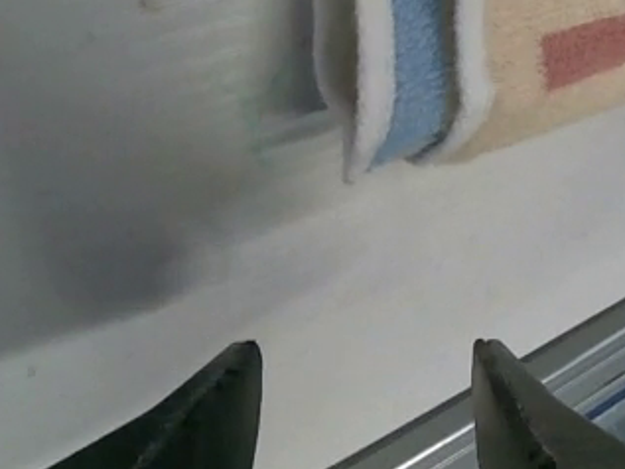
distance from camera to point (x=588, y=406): 34 cm.
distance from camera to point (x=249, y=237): 16 cm.
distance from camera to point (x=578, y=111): 15 cm.
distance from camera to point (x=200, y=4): 12 cm.
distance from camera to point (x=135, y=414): 18 cm.
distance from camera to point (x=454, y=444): 29 cm.
